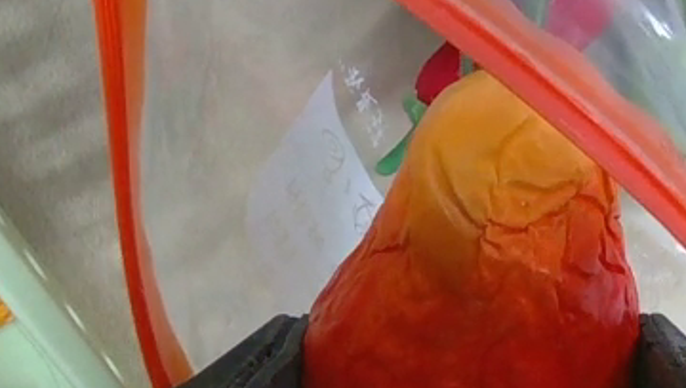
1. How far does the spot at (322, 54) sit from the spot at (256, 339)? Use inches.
About 4.6in
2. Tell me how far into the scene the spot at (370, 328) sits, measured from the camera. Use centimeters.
About 11.9cm
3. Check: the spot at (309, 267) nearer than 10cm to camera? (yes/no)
No
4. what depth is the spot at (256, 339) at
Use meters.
About 0.130m
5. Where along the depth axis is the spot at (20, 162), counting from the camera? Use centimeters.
About 21.1cm
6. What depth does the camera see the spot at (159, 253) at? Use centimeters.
About 22.6cm
